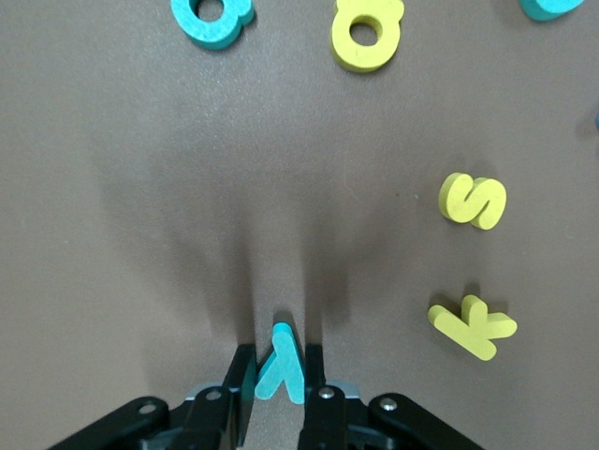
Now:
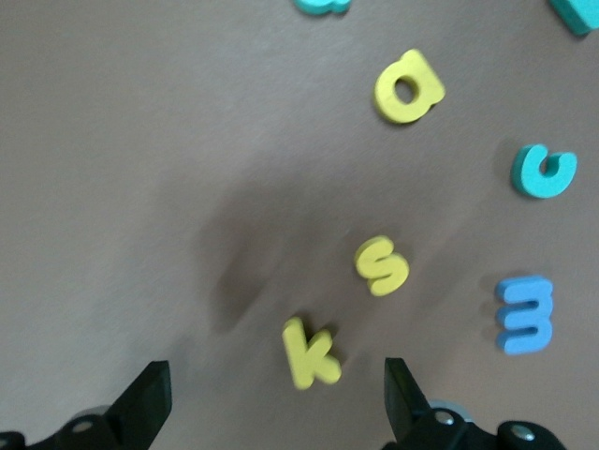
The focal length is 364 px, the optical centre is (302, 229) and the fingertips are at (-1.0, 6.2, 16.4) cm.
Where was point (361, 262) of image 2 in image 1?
[453, 211]
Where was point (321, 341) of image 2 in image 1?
[474, 308]
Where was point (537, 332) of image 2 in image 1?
out of view
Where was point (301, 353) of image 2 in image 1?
[465, 331]
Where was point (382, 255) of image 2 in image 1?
[467, 190]
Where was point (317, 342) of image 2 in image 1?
[471, 311]
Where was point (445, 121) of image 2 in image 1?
[422, 23]
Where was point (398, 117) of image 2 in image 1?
[379, 60]
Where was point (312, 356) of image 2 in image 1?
[476, 326]
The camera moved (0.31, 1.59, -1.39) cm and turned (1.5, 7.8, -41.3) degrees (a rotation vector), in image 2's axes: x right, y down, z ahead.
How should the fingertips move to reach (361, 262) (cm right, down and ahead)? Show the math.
Same point in image 1: (453, 211)
Lens distortion: small
With the camera's turn undone = (453, 211) rotated by (-1.5, -7.8, 41.3) degrees = (374, 304)
Parallax in y = 304 - 262 = 42 px
Pixels from centre = 304 - 229 = 75 px
Depth = (focal length × move down - pixels from centre × move ahead) / parallax = (364 × 1.59 - 75 × (-1.39)) / 42 = (578.76 - (-104.25)) / 42 = 683.01 / 42 = 16.3 cm
Right of the camera = (x - centre x) × depth / focal length = (361 - 302) × 16.3 / 364 = 2.6 cm
Down from the camera = (y - centre y) × depth / focal length = (262 - 229) × 16.3 / 364 = 1.5 cm
Offset = (right, down, depth) - fingertips = (2.6, 1.5, 16.3) - (-1.0, 6.2, 16.4) = (3.6, -4.7, -0.1) cm
Would closing now pinch that exact spot? no
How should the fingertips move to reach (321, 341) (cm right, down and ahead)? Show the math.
Same point in image 1: (474, 308)
Lens distortion: small
With the camera's turn undone = (474, 308) rotated by (-1.5, -7.8, 41.3) degrees = (329, 389)
Parallax in y = 389 - 341 = 48 px
Pixels from centre = 389 - 229 = 160 px
Depth = (focal length × move down - pixels from centre × move ahead) / parallax = (364 × 1.59 - 160 × (-1.39)) / 48 = (578.76 - (-222.4)) / 48 = 801.16 / 48 = 16.7 cm
Right of the camera = (x - centre x) × depth / focal length = (321 - 302) × 16.7 / 364 = 0.9 cm
Down from the camera = (y - centre y) × depth / focal length = (341 - 229) × 16.7 / 364 = 5.1 cm
Offset = (right, down, depth) - fingertips = (0.9, 5.1, 16.7) - (-1.0, 6.2, 16.4) = (1.9, -1.1, 0.3) cm
Would closing now pinch that exact spot? yes
